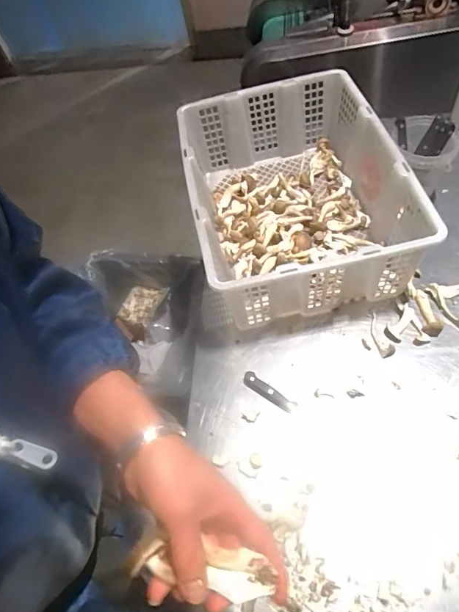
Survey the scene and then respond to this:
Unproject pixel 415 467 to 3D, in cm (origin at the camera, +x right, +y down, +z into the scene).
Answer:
(26.1, 22.7, 57.1)

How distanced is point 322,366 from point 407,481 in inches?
7.92

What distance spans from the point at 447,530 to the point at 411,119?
0.71 m

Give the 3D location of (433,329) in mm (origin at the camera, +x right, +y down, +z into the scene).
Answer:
(340, 39, 674)

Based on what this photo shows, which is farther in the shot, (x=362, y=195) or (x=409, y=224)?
(x=362, y=195)

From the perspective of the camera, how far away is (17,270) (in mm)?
324

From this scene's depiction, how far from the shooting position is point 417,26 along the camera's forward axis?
4.310ft

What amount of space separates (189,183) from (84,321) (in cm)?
43.8

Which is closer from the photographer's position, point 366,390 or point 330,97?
point 366,390

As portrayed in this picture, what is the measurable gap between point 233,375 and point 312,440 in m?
0.16

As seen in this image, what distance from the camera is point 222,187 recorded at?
961 mm

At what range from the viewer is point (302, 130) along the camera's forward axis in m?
0.95

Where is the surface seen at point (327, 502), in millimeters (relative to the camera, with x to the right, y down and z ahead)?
(135, 268, 559)

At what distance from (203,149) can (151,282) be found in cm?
41.7

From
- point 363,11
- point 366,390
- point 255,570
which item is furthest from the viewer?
point 363,11

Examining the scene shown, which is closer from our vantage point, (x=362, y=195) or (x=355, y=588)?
(x=355, y=588)

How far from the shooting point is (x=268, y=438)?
613mm

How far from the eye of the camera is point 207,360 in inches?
28.42

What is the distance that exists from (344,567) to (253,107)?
0.85m

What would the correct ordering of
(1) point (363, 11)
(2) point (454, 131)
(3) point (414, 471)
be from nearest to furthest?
1. (3) point (414, 471)
2. (2) point (454, 131)
3. (1) point (363, 11)

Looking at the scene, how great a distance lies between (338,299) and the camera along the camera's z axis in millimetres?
710

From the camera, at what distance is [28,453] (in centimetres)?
22.9

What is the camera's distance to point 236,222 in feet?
2.80
